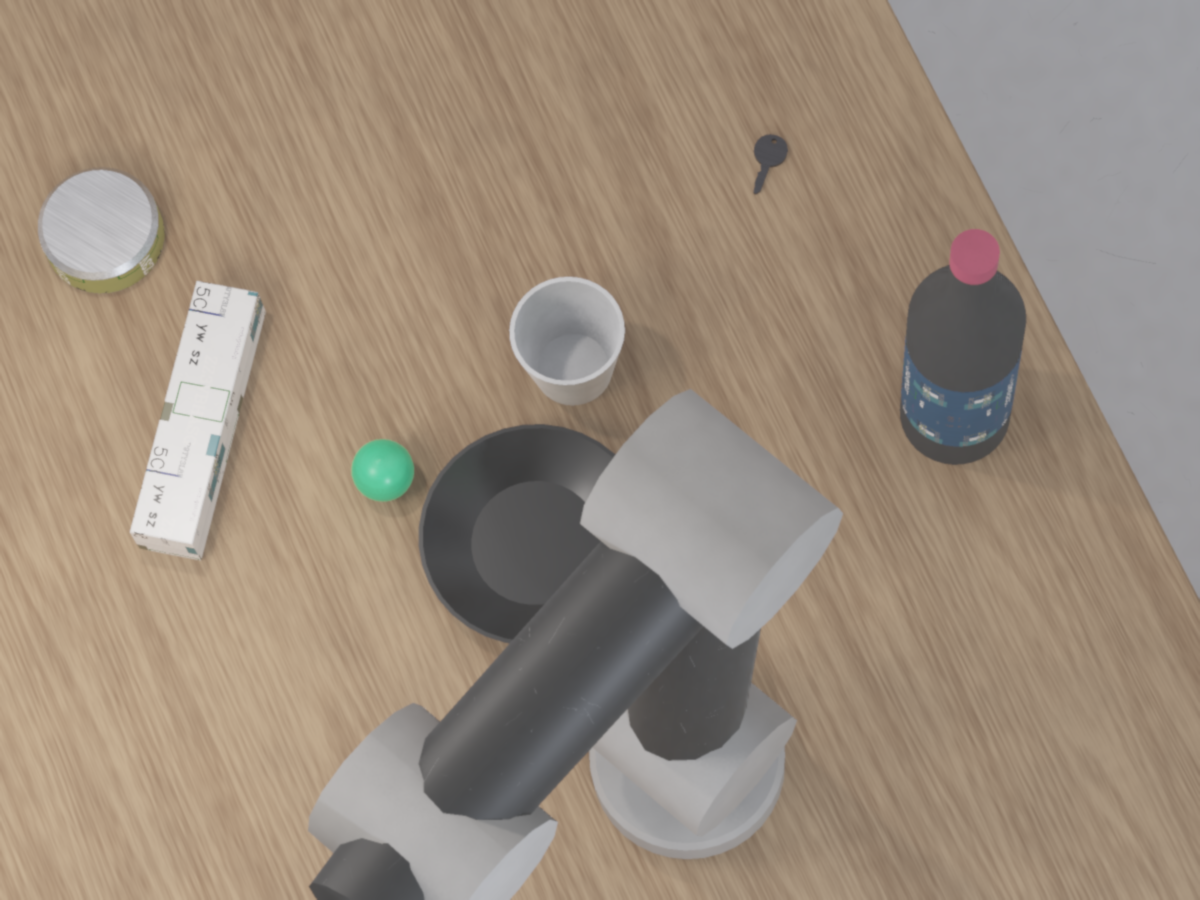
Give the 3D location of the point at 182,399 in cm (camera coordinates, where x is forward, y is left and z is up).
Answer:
(251.2, 28.6, 3.5)

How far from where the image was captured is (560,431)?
250.7 centimetres

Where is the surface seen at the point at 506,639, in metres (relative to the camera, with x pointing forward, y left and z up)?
(2.462, 0.063, -0.127)

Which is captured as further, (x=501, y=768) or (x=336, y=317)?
(x=336, y=317)

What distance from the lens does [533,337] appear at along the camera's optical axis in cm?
252.3

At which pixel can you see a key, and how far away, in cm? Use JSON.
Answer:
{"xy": [768, 157], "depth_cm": 258.6}

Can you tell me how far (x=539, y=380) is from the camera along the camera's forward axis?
2.475 meters

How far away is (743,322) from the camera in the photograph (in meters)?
2.551

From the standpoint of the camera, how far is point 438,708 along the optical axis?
2.475m

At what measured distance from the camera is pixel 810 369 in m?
2.538

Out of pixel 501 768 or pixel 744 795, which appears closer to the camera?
pixel 501 768

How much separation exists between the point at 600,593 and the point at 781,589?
0.329ft

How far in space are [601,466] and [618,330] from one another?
9.6 centimetres

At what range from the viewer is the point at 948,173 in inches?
101.52

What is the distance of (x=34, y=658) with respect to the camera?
2.500 metres

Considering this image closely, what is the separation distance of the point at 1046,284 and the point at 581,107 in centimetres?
71.4

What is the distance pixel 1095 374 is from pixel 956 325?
88.2cm

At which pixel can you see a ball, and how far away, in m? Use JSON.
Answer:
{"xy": [382, 470], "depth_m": 2.486}

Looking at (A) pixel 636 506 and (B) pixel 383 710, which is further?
(B) pixel 383 710
